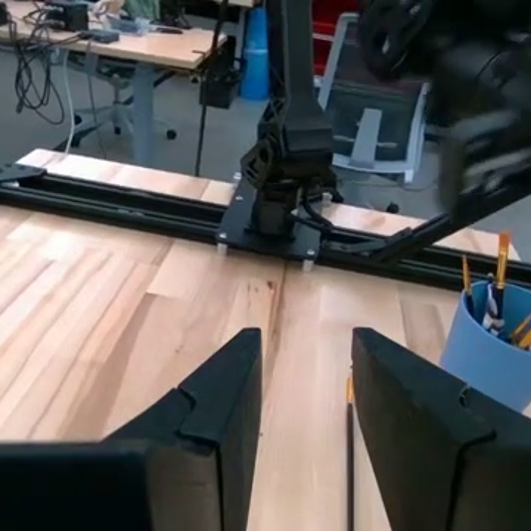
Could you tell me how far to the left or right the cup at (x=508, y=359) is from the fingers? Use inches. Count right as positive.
6.1
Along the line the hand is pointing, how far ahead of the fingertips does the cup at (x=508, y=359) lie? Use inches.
7.4
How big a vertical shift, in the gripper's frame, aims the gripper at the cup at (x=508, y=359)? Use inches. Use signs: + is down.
4.4
